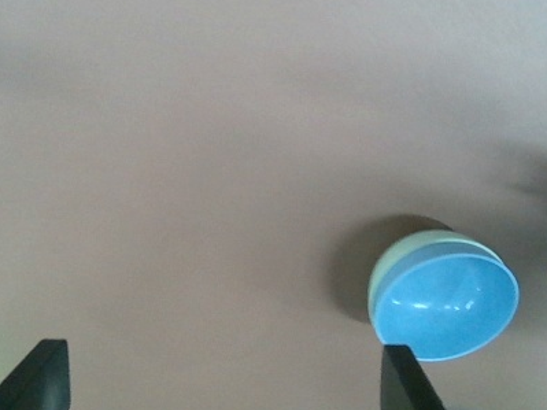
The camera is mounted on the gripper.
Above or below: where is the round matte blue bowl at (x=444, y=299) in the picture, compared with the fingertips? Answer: above
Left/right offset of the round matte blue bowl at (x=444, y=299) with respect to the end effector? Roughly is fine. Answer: right 20 cm
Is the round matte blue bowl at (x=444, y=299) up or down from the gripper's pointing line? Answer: down
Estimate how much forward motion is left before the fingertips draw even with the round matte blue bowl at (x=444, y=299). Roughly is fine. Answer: 36 cm
